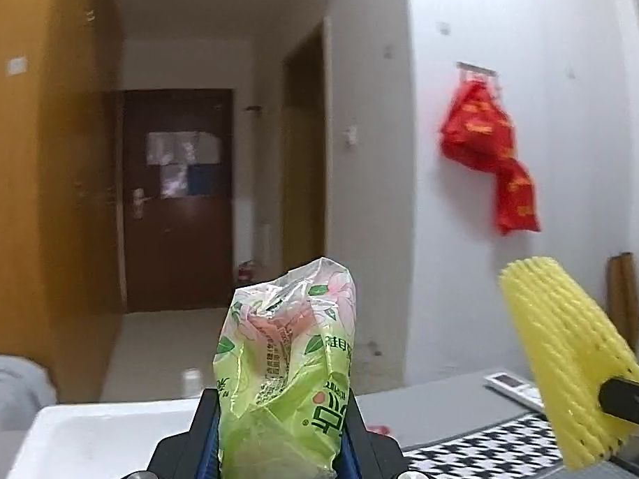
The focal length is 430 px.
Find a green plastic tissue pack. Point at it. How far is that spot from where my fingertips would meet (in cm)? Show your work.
Where the fingertips would meet: at (274, 401), depth ≈ 13.1 cm
Green plastic tissue pack: at (283, 397), depth ≈ 9.6 cm
Forward = object depth - fingertip depth = 9.6 - 13.1 = -3.5 cm
Right of the fingertips ≈ 0.2 cm
Down from the fingertips ≈ -1.0 cm
Total distance = √(forward² + right² + down²) = √((-3.5)² + 0.2² + (-1.0)²) = 3.6 cm
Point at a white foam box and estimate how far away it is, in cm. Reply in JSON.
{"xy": [104, 432], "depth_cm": 27.3}
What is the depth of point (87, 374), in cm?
187.6
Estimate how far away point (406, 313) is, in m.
1.539
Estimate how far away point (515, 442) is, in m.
0.480
